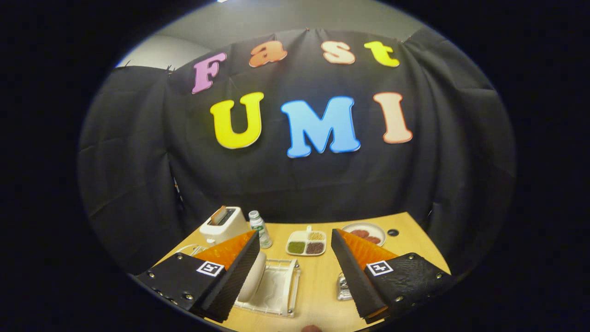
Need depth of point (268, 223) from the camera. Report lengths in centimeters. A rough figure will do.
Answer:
About 71 cm
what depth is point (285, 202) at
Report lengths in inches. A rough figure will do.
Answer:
About 29 in
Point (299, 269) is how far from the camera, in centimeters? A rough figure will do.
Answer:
About 38 cm
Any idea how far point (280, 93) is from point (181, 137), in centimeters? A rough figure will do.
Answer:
About 63 cm
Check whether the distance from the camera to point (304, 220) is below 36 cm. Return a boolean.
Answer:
False
